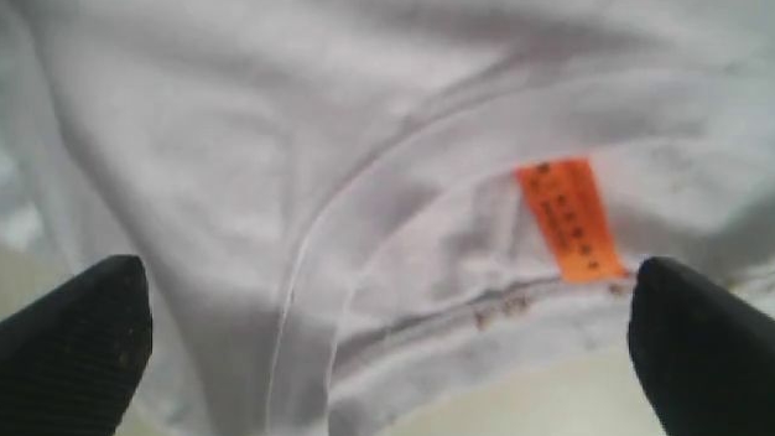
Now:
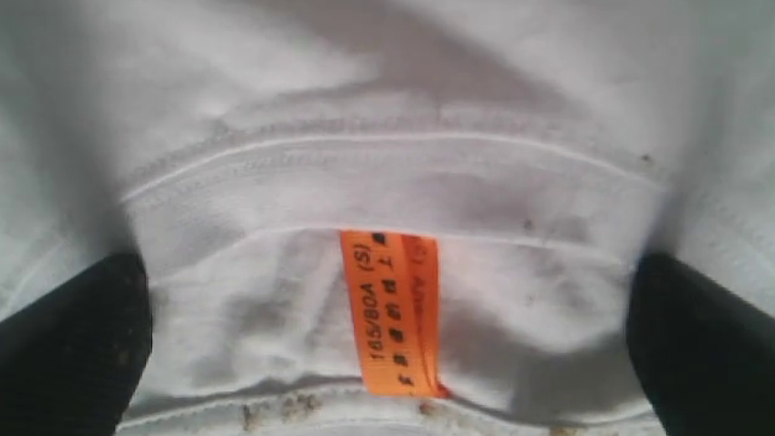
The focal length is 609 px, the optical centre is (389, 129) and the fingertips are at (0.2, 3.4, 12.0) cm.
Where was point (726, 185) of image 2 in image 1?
out of view
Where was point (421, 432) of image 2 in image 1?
[615, 308]
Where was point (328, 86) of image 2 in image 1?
[478, 72]
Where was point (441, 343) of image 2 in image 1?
[613, 236]
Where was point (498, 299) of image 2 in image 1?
[648, 193]
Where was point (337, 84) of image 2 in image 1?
[483, 70]
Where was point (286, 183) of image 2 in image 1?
[466, 145]
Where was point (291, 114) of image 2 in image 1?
[456, 98]
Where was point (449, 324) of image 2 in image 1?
[615, 220]
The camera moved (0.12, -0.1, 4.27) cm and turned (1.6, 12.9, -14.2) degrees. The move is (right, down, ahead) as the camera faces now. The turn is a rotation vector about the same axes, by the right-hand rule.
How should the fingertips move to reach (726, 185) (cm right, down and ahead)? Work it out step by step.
In image 1: out of view, so can't triangulate
Depth by eye: about 10.4 cm
Right of the camera = (x - centre x) * depth / focal length = (726 - 389) * 10.4 / 609 = 5.8 cm
Down from the camera = (y - centre y) * depth / focal length = (185 - 129) * 10.4 / 609 = 1.0 cm
Offset = (right, down, depth) - fingertips = (5.8, 1.0, 10.4) - (0.2, 3.4, 12.0) = (5.6, -2.4, -1.6) cm
Is that point where the fingertips would close? no
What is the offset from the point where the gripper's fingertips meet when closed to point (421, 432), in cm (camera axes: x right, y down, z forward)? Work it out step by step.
In image 1: (615, 308)
Lens distortion: small
With the camera's turn undone = (615, 308) rotated by (-1.6, -12.9, 14.2) degrees = (422, 349)
Parallax in y = 349 - 432 = -83 px
Pixels from centre = 349 - 129 = 220 px
Depth = (focal length * move down - pixels from centre * move ahead) / parallax = (609 * (-0.1) - 220 * 4.27) / (-83) = (-60.9 - 939.4) / (-83) = -1000.3 / (-83) = 12.1 cm
Right of the camera = (x - centre x) * depth / focal length = (421 - 389) * 12.1 / 609 = 0.6 cm
Down from the camera = (y - centre y) * depth / focal length = (432 - 129) * 12.1 / 609 = 6.0 cm
Offset = (right, down, depth) - fingertips = (0.6, 6.0, 12.1) - (0.2, 3.4, 12.0) = (0.4, 2.6, 0.1) cm
Is that point where the fingertips would close? no
